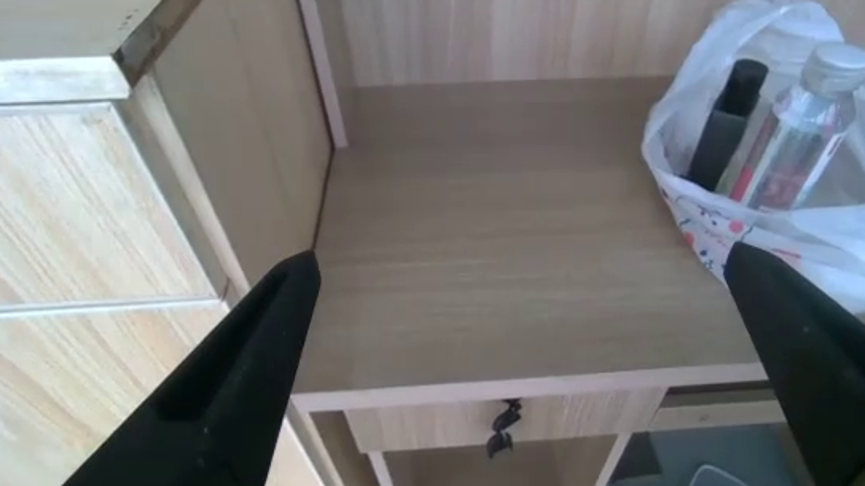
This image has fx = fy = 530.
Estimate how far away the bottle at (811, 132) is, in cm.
39.3
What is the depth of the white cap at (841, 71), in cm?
35.3
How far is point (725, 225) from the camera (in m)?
0.460
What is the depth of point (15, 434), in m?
0.446
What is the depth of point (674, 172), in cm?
52.2
